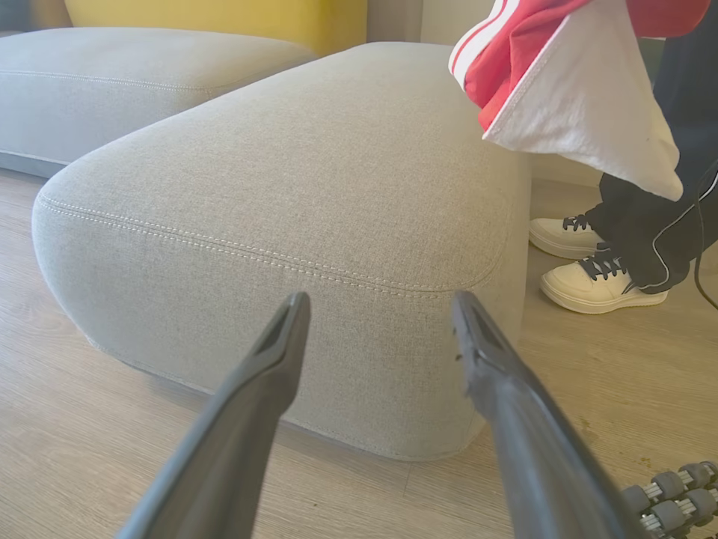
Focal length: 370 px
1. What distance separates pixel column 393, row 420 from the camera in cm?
35.7 cm
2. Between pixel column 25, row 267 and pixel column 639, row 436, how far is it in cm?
125.5 cm
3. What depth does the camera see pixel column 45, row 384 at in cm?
63.1 cm
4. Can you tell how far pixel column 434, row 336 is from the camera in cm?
29.9 cm
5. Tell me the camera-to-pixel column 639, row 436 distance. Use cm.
52.9 cm
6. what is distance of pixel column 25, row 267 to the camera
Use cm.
86.4 cm
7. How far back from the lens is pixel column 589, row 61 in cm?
17.2 cm
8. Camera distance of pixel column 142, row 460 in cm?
53.4 cm
